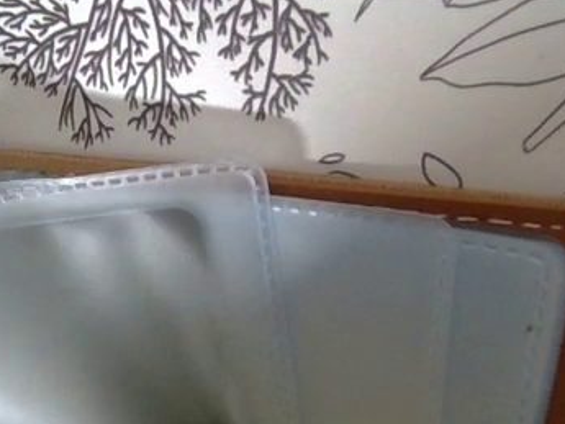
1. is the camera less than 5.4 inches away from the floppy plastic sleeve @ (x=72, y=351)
yes
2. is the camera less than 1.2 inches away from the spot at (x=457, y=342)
no
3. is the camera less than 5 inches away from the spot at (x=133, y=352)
yes
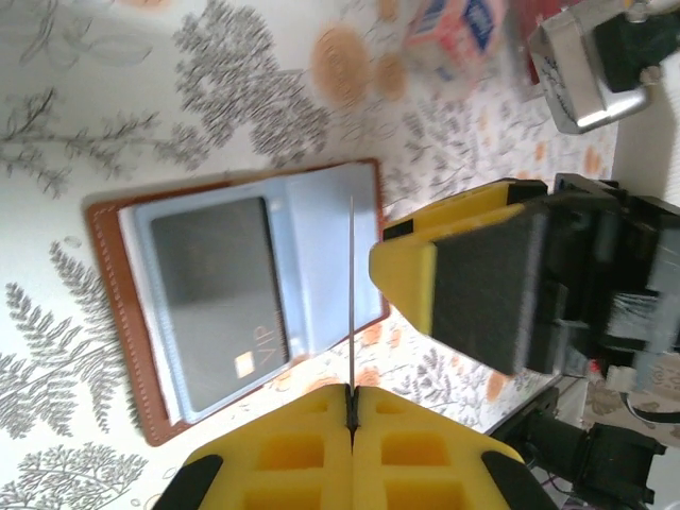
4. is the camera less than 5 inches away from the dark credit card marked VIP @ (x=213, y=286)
no
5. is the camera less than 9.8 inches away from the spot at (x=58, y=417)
yes
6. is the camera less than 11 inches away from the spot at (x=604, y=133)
no
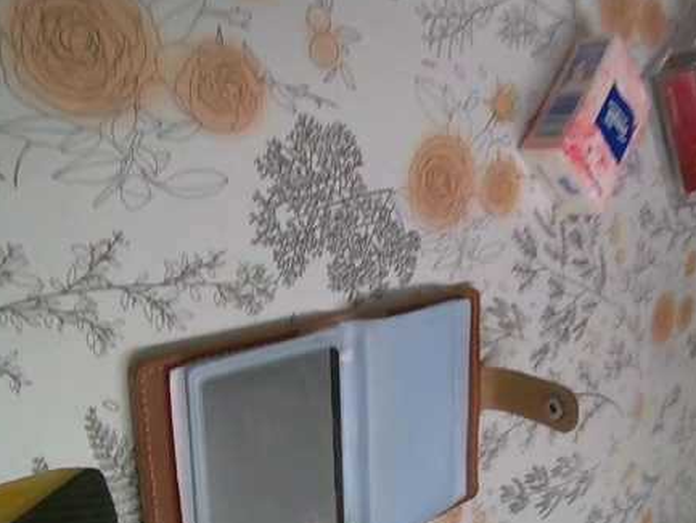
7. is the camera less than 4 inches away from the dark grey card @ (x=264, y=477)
no
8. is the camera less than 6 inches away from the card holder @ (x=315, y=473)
no
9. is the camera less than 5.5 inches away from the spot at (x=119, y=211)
no
